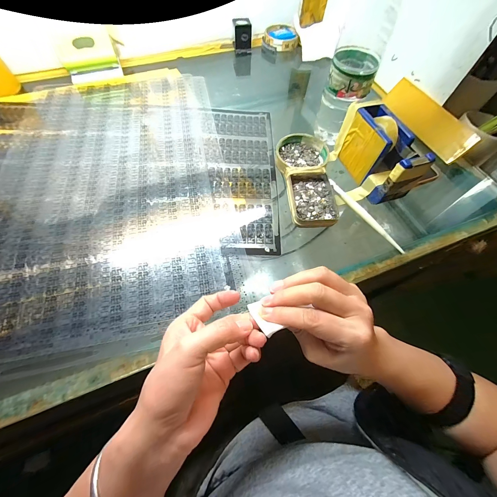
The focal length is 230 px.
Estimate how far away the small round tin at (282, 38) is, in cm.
56.3
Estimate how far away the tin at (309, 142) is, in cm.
37.0
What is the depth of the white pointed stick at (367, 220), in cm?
33.2
